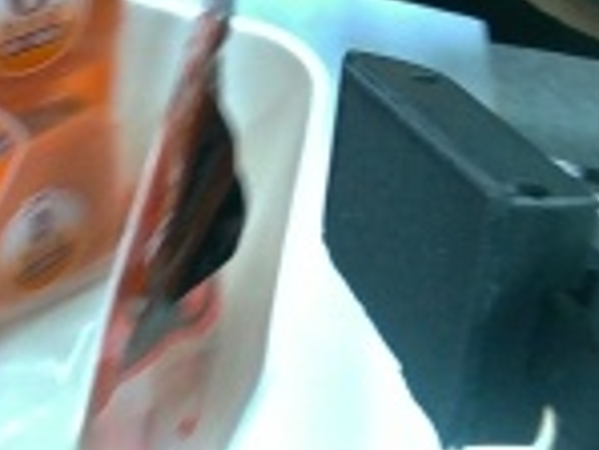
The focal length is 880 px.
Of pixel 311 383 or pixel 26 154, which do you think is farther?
pixel 311 383

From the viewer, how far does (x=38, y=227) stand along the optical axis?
260mm

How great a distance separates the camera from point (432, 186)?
0.306 feet

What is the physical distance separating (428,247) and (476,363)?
0.012m

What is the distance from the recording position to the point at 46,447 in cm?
25.9

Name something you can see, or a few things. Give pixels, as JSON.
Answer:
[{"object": "small red packet", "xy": [162, 263]}]

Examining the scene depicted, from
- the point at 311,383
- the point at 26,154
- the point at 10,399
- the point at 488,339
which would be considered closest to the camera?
the point at 488,339

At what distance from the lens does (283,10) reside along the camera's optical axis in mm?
439

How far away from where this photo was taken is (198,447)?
0.227 meters

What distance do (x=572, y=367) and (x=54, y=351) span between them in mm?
220

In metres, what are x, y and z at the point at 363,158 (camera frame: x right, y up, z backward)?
(0.007, 0.008, -0.106)

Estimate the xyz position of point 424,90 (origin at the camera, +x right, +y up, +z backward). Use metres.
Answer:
(0.014, 0.015, -0.104)

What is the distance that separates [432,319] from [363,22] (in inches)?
14.61

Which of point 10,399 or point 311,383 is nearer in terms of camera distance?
point 10,399

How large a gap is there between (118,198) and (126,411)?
0.082 metres

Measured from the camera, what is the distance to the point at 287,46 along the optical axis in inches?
10.71

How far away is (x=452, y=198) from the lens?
0.295 ft

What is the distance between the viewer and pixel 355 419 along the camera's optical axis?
0.304 metres
